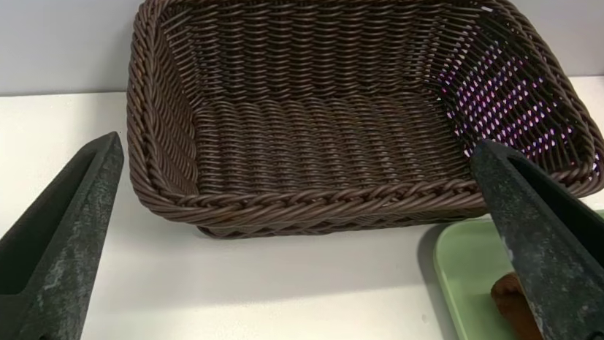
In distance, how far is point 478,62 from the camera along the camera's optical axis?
0.405 meters

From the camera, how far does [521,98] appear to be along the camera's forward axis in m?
0.366

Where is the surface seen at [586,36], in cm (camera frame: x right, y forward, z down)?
(26.8, 46.7, -12.6)

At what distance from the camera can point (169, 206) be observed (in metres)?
0.247

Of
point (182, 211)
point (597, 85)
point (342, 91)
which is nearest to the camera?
point (182, 211)

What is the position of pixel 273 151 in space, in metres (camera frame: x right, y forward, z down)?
(-0.024, 0.385, -0.015)

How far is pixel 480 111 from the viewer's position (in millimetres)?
404

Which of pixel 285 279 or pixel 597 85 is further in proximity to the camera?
pixel 597 85

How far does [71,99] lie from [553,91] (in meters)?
0.388

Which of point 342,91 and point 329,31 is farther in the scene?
point 342,91

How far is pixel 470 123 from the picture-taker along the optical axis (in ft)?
1.352

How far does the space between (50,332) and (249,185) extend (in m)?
0.288

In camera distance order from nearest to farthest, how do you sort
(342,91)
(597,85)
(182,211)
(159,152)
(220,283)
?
1. (182,211)
2. (159,152)
3. (220,283)
4. (342,91)
5. (597,85)

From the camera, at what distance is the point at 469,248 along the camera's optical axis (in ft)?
1.202

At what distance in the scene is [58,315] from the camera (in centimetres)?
7.6

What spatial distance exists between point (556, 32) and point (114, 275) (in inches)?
17.31

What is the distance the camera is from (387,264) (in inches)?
13.93

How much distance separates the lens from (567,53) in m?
0.482

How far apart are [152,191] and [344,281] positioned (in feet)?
0.520

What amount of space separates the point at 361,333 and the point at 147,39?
246mm

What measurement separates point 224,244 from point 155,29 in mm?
163

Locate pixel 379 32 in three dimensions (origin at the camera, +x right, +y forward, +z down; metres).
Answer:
(0.063, 0.398, -0.114)

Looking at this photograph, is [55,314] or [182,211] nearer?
[55,314]
